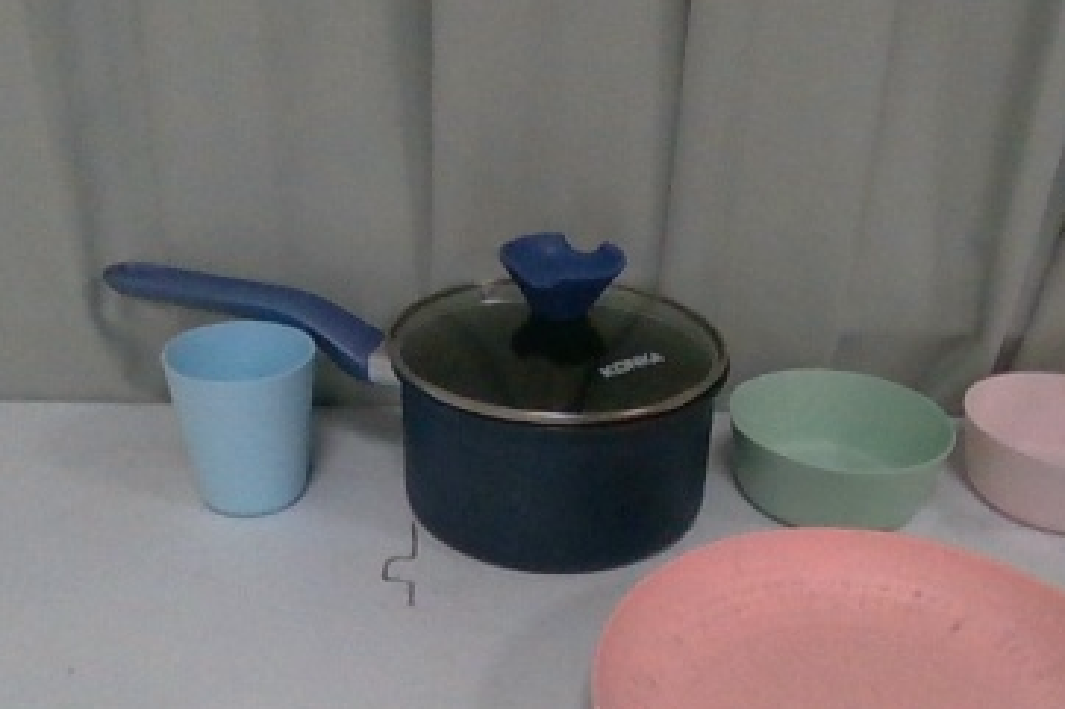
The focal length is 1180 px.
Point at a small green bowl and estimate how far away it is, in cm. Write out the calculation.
Location: (857, 430)
Endpoints: (734, 443), (952, 452)
Size in pixels = sqrt((952 - 734)^2 + (452 - 443)^2) = 218 px
Real size: about 11.2 cm
Depth = focal length * real size / size in pixels = 1180 * 11.2 / 218 = 60.6 cm
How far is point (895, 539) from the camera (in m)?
0.532
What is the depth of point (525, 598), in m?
0.557
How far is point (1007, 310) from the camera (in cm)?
66.7
